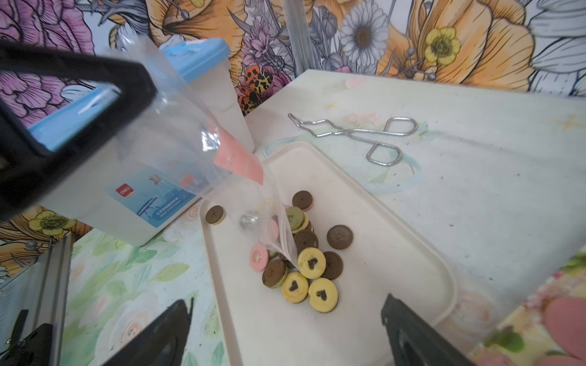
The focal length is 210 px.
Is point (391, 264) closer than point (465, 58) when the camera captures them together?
Yes

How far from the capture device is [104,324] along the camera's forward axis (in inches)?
10.88

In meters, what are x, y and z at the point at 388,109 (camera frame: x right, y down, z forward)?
(0.181, -0.138, 0.369)

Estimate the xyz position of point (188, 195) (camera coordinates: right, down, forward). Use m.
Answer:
(-0.170, 0.007, 0.351)

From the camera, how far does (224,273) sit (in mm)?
263

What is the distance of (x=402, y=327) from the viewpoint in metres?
0.079

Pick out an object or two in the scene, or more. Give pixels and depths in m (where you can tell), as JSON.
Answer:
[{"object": "ziploc bag", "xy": [177, 127]}, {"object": "tray", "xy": [396, 253], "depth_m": 0.215}]

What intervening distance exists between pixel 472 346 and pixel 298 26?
2.230ft

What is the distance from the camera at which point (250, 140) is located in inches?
15.77

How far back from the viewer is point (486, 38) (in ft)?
1.058

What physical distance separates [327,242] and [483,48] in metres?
0.391

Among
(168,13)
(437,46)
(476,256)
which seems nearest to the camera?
(476,256)

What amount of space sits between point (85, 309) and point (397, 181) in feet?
1.580

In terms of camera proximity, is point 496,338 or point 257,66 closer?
point 496,338

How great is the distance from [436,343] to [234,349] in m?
0.203

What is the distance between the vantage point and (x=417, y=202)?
246 mm

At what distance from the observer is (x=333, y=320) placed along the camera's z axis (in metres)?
0.197

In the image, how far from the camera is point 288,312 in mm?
213
